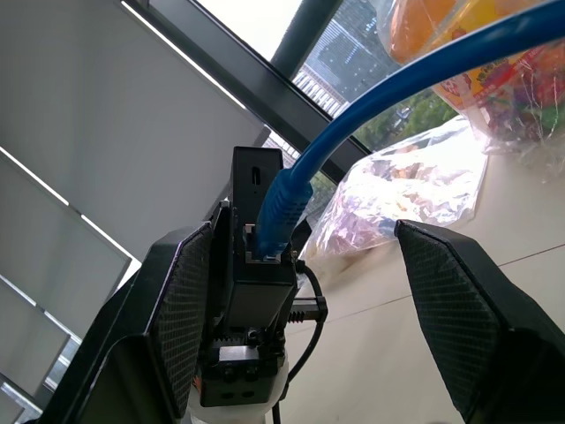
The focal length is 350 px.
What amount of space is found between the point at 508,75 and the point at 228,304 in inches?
12.88

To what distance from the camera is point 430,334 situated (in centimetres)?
8.2

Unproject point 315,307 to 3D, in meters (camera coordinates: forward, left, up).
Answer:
(0.203, -0.021, -0.055)

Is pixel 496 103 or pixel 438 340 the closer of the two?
pixel 438 340

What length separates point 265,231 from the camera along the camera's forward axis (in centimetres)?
9.5

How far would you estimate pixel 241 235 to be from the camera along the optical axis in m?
0.110

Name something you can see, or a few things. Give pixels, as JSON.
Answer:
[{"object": "blue Ethernet cable", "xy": [292, 199]}]

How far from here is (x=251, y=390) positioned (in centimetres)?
17.3

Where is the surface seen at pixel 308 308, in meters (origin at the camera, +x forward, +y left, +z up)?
(0.202, -0.017, -0.055)

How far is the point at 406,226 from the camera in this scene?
0.323ft

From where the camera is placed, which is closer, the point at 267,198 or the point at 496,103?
the point at 267,198

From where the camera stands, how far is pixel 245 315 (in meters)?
0.125

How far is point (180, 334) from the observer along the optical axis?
0.229 feet

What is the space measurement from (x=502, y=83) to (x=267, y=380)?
1.050ft

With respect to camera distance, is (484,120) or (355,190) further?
(355,190)

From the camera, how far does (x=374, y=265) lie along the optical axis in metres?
0.474

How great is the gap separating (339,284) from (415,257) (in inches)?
17.97

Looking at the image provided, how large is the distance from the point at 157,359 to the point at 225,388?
122mm
